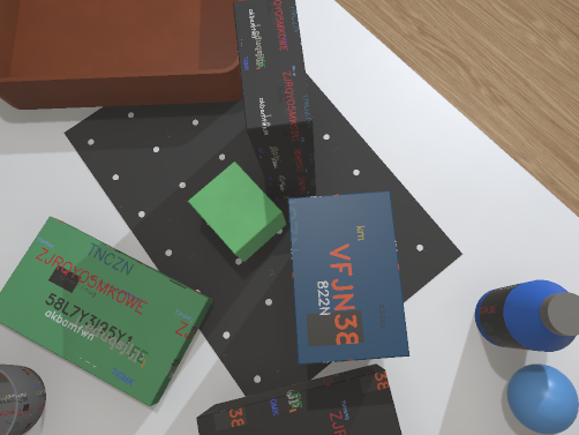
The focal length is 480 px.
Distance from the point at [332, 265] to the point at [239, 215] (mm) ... 158
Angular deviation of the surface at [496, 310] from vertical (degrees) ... 0
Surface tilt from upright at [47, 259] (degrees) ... 90
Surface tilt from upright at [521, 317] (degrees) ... 30
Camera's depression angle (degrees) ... 77
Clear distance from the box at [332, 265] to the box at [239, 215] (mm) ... 24
